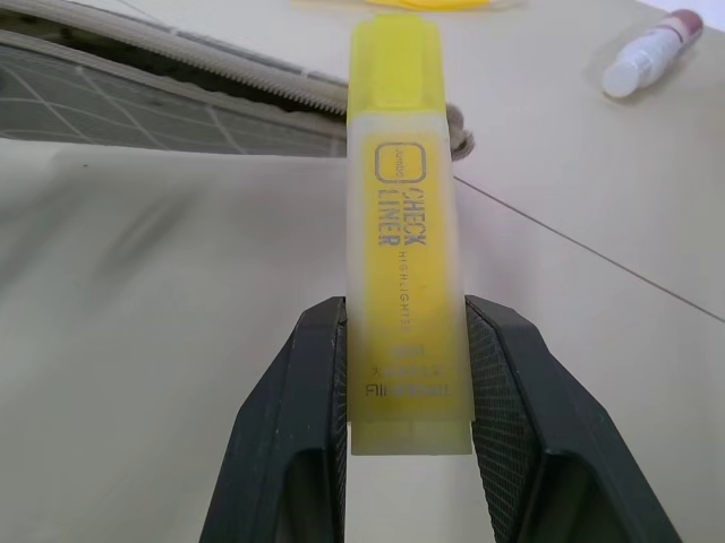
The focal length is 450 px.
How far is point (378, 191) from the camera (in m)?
0.100
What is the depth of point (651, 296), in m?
0.238
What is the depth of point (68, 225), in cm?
22.3
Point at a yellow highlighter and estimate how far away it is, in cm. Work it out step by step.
Position in the image: (406, 215)
Edge pixels: (347, 236), (457, 234)
Apparent span = √((457 − 347)² + (236 − 234)²) = 110 px
Physical span ≈ 2.4 cm
Distance from the camera = focal length × physical span / apparent span = 450 × 2.4 / 110 = 9.8 cm
